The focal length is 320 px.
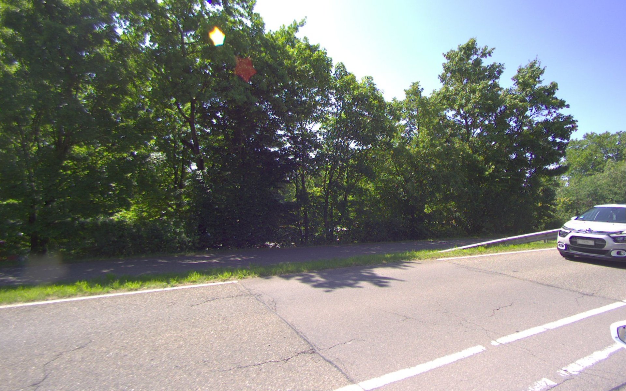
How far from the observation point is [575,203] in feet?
87.2

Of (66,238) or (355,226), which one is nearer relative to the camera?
(66,238)

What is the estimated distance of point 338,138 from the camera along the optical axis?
15.8 meters

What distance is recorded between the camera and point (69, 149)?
11.9 meters

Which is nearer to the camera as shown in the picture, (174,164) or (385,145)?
(385,145)

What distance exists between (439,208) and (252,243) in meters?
12.0

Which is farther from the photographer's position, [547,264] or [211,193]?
[211,193]

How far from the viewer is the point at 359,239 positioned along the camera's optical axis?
14.3m

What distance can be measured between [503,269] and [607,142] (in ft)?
253

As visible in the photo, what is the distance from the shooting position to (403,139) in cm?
1740

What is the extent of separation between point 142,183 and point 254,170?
15.9 feet

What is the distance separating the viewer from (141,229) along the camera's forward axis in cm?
1064

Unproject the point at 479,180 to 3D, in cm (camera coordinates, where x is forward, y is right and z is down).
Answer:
(2013, 1028, -106)

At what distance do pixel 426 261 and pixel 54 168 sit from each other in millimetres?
10604

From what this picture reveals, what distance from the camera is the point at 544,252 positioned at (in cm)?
904

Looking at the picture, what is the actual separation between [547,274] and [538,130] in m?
15.7

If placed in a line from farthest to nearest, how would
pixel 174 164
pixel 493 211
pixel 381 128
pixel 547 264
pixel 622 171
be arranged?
pixel 622 171 > pixel 493 211 > pixel 174 164 > pixel 381 128 > pixel 547 264

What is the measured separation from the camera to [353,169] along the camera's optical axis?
1375cm

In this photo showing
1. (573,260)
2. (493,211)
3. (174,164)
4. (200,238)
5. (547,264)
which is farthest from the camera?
(493,211)

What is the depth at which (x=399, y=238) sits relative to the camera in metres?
15.1

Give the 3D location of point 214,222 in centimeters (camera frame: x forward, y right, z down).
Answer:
(1167, -367, 87)

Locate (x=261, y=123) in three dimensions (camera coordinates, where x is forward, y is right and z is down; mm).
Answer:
(13189, -2209, -2959)

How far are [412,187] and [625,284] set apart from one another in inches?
408
